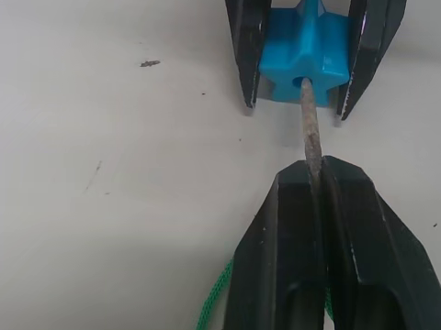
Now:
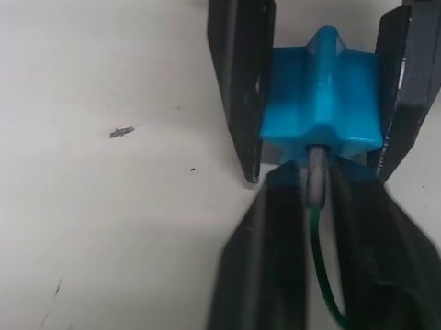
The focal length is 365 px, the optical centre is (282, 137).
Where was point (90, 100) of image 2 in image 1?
[124, 39]
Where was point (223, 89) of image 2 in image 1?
[232, 27]
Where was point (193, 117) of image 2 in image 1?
[205, 57]
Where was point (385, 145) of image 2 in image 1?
[351, 78]
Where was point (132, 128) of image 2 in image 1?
[158, 61]
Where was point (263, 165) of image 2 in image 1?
[259, 97]
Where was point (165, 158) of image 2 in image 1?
[182, 84]
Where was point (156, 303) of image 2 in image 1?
[172, 181]
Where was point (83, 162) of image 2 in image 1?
[118, 83]
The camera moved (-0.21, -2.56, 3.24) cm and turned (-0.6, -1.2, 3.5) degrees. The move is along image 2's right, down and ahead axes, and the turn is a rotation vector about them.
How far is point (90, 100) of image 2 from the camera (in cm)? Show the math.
In image 1: (124, 39)
Lens distortion: small
Corrected for the turn = (124, 39) rotated by (0.6, 1.2, -3.5) degrees = (127, 45)
Disparity in y = 45 - 100 = -55 px
Pixels from centre = 45 - 137 = -92 px
Depth = (focal length * move down - pixels from centre * move ahead) / disparity = (365 * (-2.56) - (-92) * 3.24) / (-55) = (-934.4 - (-298.08)) / (-55) = -636.32 / (-55) = 11.6 cm
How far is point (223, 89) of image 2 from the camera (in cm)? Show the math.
In image 1: (232, 27)
Lens distortion: small
Corrected for the turn = (232, 27) rotated by (0.6, 1.2, -3.5) degrees = (233, 26)
Disparity in y = 26 - 89 = -63 px
Pixels from centre = 26 - 137 = -111 px
Depth = (focal length * move down - pixels from centre * move ahead) / disparity = (365 * (-2.56) - (-111) * 3.24) / (-63) = (-934.4 - (-359.64)) / (-63) = -574.76 / (-63) = 9.1 cm
